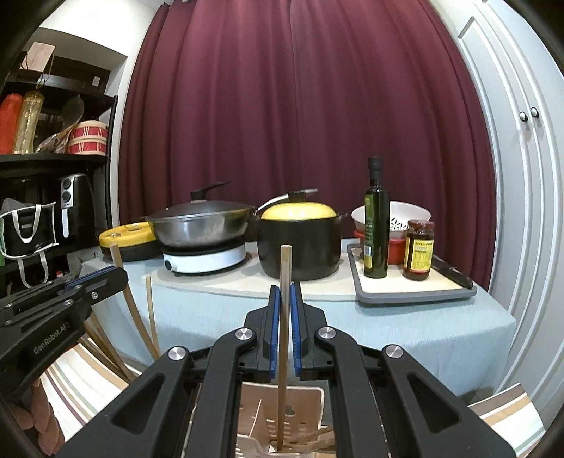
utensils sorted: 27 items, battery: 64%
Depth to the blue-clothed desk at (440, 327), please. 297 mm
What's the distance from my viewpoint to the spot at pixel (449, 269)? 426 mm
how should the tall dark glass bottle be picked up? upright, with a gentle firm grip
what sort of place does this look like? it looks like a kitchen area with cookware set out in front of a curtain.
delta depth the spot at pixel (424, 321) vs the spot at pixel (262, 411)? 143 mm
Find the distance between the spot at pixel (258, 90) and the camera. 785 mm
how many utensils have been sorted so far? 27 items
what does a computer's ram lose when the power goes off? the data stored in it
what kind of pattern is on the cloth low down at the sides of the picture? stripes
